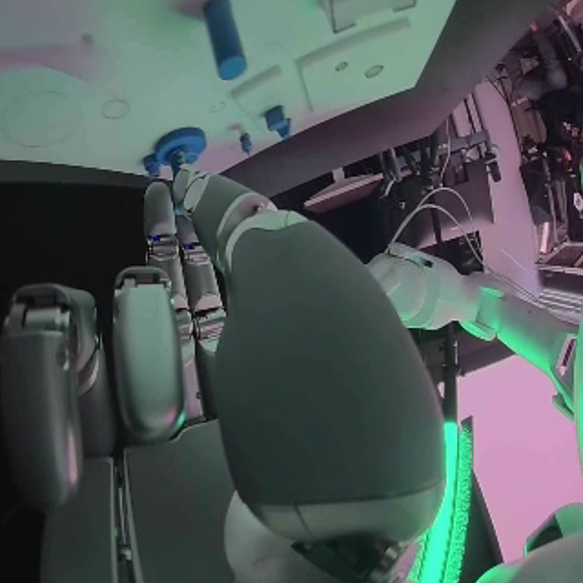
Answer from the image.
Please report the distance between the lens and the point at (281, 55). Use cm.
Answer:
17.0
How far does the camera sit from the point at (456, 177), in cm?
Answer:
136.7
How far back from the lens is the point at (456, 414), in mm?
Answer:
622
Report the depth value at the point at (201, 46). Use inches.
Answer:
5.0
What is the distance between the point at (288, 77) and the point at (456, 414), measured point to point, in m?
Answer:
0.791
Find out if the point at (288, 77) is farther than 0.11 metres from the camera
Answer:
Yes
